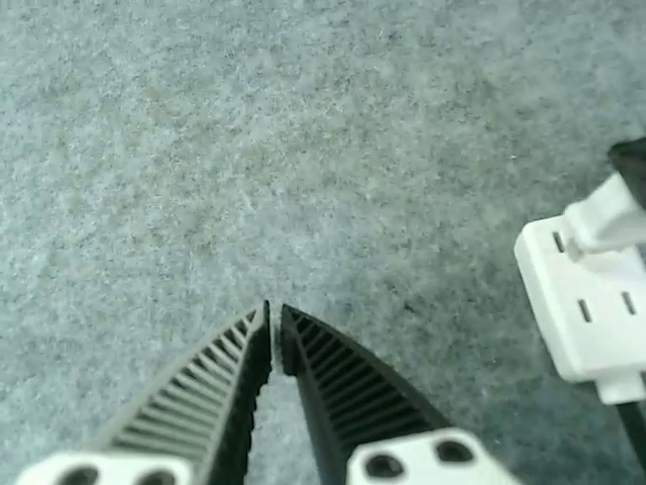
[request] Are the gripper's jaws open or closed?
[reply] Nearly closed, with a narrow gap
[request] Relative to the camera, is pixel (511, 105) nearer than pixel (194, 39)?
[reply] yes
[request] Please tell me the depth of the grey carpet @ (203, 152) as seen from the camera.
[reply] 209mm
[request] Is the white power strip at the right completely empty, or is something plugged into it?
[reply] Something white is plugged into it, while other slots are left empty.
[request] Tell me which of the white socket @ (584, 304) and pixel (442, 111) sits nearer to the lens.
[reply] the white socket @ (584, 304)
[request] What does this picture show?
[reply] A gripper's two dark ribbed fingers point over a grey, felt-like surface, with a white power strip and a plug at the right edge.
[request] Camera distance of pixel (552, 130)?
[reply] 173mm
